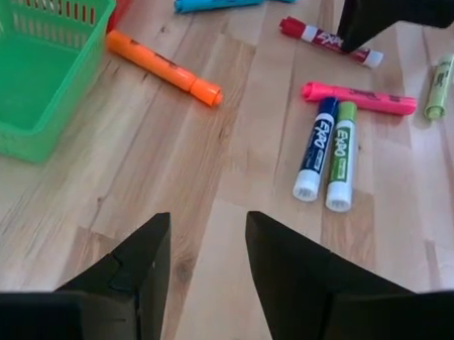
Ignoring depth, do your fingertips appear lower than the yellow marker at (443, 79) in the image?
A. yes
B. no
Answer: A
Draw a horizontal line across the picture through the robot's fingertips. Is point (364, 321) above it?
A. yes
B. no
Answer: B
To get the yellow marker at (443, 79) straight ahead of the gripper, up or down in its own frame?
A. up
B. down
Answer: A
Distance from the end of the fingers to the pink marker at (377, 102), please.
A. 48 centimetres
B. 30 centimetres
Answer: B
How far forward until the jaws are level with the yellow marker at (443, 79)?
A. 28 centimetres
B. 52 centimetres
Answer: A
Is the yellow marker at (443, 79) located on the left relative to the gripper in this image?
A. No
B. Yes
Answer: A
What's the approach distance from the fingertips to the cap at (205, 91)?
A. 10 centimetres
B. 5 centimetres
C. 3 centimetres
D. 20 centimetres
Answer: D
